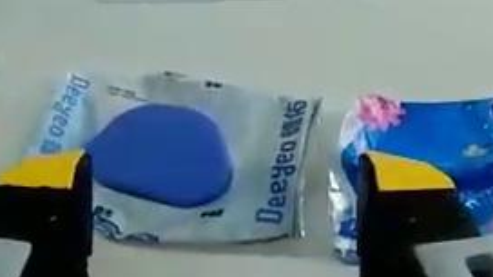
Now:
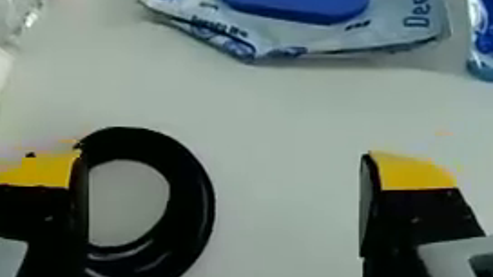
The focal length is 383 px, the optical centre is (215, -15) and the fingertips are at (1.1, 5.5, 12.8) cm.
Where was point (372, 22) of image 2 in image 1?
[226, 212]
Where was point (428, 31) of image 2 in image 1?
[280, 228]
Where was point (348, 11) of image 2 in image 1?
[206, 196]
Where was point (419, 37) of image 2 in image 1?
[271, 234]
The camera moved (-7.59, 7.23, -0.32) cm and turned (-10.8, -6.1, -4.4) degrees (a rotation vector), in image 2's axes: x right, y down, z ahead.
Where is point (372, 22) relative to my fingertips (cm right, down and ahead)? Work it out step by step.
Match in image 1: (226, 212)
Lens distortion: too large to triangulate
Depth ≈ 21.6 cm
Right of the camera ≈ 9.4 cm
Down from the camera ≈ 2.2 cm
From the fingertips = (right, down, depth) - fingertips = (9.4, 2.2, 21.6) - (1.1, 5.5, 12.8) = (8.3, -3.3, 8.8) cm
Between the fingers? no
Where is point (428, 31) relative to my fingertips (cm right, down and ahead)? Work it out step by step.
Match in image 1: (280, 228)
Lens distortion: too large to triangulate
Depth ≈ 19.2 cm
Right of the camera ≈ 12.1 cm
Down from the camera ≈ 2.6 cm
From the fingertips = (right, down, depth) - fingertips = (12.1, 2.6, 19.2) - (1.1, 5.5, 12.8) = (11.0, -2.9, 6.4) cm
Between the fingers? no
